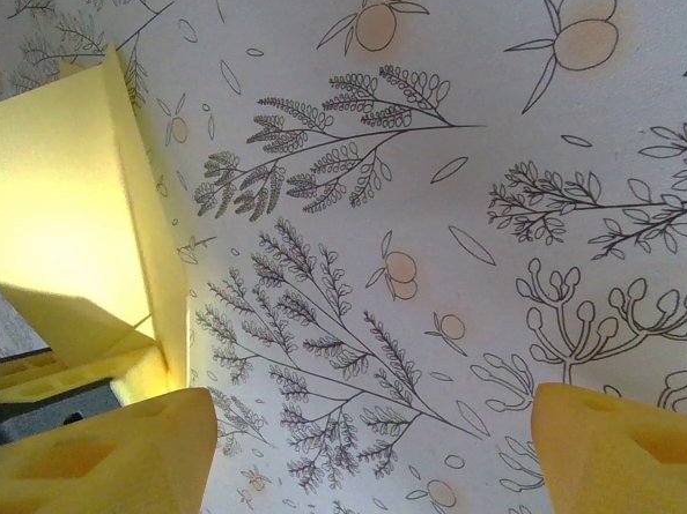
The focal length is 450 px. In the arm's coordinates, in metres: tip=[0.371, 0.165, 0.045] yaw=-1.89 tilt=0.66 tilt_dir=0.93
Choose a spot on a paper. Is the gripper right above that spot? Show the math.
Paper: pixel (289, 110)
Going straight down, the gripper lands at: (446, 347)
Offset right in the image ~ -0.050 m
Offset up in the image ~ 0.061 m
Image right, in the arm's axes = (cos(yaw), sin(yaw)) = (cos(-1.89), sin(-1.89)) = (-0.314, -0.949)
Image up, in the arm's axes = (-sin(yaw), cos(yaw)) = (0.949, -0.314)
Move = offset right * image right + offset up * image up = -0.050 * (-0.314, -0.949) + 0.061 * (0.949, -0.314) = (0.074, 0.028) m
Goal = tip + move = (0.371, 0.165) + (0.074, 0.028) = (0.445, 0.193) m
Length of the move = sqrt(0.074**2 + 0.028**2) = 0.079 m
Lined up (within 0.02 m)? 0.079 >= 0.02, so no
